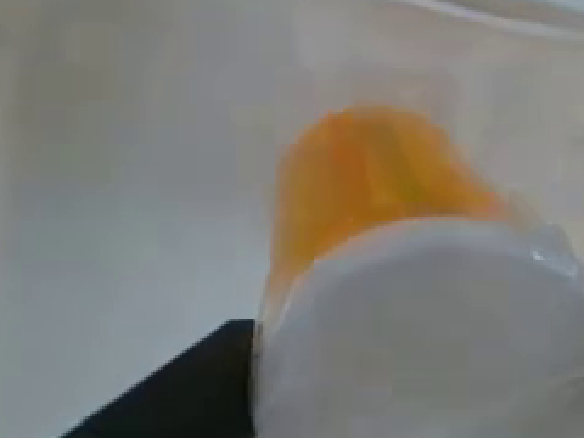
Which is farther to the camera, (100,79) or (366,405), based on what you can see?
(100,79)

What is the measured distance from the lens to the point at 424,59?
0.174 metres

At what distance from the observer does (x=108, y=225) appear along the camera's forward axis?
0.179 m

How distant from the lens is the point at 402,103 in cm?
17.6

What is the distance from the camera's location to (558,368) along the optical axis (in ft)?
0.301

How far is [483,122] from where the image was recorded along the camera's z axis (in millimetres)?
179

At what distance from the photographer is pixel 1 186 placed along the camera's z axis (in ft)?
0.572

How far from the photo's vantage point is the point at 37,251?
0.587 ft

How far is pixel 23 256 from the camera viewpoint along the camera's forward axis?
179mm

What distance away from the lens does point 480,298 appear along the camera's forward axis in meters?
0.089

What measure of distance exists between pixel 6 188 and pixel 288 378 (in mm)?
106

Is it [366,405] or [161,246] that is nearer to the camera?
[366,405]

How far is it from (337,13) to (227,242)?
0.056 meters

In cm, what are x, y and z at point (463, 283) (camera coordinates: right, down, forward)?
(1.9, 0.7, 8.8)

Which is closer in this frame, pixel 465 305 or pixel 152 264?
pixel 465 305

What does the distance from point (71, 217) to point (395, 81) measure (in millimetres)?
77

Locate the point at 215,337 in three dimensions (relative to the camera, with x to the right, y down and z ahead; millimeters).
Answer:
(-10, 15, 103)

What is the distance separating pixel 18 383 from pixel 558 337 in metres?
0.137

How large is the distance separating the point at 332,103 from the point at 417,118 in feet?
0.062

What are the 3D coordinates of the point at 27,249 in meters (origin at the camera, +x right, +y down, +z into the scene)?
(-0.058, 0.007, 0.179)
